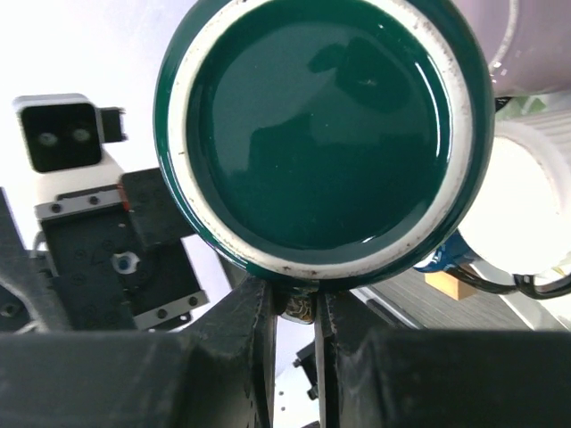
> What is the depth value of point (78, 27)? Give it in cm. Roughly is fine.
56cm.
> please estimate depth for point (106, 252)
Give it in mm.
234mm.
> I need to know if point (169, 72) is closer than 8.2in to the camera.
Yes.
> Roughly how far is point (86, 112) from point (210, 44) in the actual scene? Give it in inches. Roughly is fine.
7in.
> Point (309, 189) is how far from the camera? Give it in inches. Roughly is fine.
4in.
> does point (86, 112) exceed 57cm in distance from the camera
No.
